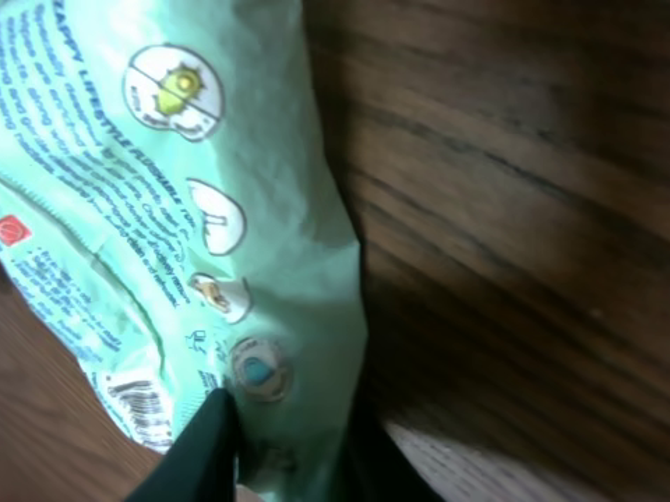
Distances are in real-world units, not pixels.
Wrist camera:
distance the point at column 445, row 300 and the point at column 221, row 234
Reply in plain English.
About 0.043 m apart.
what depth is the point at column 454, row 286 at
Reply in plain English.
That's 0.084 m.
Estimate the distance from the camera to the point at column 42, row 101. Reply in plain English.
About 0.066 m from the camera.
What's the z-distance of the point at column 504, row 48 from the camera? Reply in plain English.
I'd say 0.070 m.
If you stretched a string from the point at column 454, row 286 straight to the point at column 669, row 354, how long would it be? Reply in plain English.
I'd say 0.033 m.
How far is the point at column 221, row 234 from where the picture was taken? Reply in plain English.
It's 0.069 m away.
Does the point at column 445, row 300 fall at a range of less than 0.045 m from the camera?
Nope
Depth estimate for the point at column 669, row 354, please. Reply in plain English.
It's about 0.072 m away.
